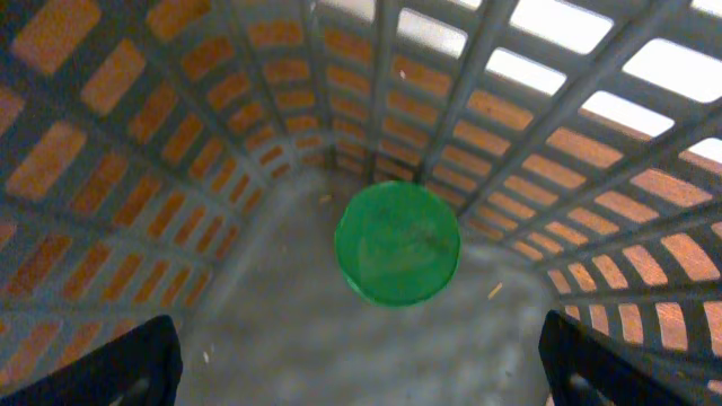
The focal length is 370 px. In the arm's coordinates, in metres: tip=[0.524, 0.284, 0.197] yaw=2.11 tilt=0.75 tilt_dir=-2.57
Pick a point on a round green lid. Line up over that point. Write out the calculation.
Round green lid: pixel (389, 204)
Spot straight below the gripper: (367, 321)
Error right in the image ~ 0.014 m
Error up in the image ~ 0.066 m
Image right, in the arm's axes = (cos(yaw), sin(yaw)) = (cos(2.11), sin(2.11)) = (-0.513, 0.858)
Image up, in the arm's axes = (-sin(yaw), cos(yaw)) = (-0.858, -0.513)
Move = error right * image right + error up * image up = 0.014 * (-0.513, 0.858) + 0.066 * (-0.858, -0.513) = (-0.064, -0.022) m
Goal = tip + move = (0.524, 0.284) + (-0.064, -0.022) = (0.460, 0.262) m
Length of the move = sqrt((-0.064)**2 + (-0.022)**2) = 0.068 m
Already lined up (within 0.02 m)? 0.068 >= 0.02, so no
